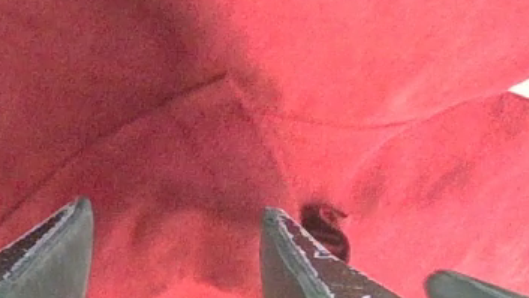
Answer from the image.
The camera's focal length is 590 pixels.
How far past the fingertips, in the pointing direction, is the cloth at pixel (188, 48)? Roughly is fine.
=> Approx. 0.06 m
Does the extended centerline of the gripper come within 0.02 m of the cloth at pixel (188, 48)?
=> Yes
